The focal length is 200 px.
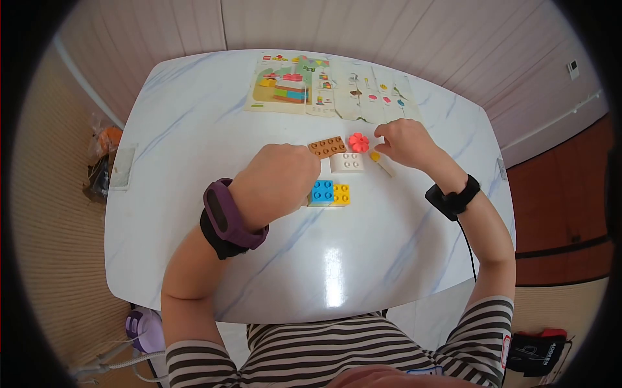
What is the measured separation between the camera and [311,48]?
422 mm

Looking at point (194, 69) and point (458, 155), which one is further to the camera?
point (458, 155)

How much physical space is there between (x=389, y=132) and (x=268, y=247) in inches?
10.10

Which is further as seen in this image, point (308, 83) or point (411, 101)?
point (411, 101)

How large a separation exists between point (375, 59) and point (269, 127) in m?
0.391

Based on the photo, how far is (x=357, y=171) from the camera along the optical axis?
1.110 ft

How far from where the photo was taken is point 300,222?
0.320 meters

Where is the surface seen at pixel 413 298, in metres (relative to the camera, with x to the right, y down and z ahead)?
(0.196, 0.205, 0.324)

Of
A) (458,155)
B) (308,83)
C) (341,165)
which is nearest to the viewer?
(341,165)

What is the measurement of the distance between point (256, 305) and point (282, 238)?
0.397 feet

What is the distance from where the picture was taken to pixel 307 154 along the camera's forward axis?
201mm

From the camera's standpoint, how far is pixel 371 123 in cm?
38.7

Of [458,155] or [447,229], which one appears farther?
[458,155]

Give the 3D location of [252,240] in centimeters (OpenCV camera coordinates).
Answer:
(-5.3, 3.9, 16.2)

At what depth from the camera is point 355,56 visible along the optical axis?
45.1 cm

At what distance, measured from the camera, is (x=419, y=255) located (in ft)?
1.125

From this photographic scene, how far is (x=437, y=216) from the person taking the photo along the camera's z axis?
0.367 metres

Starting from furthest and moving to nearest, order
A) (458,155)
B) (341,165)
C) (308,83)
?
1. (458,155)
2. (308,83)
3. (341,165)

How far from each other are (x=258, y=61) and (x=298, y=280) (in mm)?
471

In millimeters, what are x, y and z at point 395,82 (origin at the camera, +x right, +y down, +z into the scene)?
(217, -304, 441)

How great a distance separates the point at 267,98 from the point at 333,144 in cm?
16.5

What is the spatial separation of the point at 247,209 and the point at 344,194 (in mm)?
181

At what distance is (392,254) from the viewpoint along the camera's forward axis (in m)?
0.334
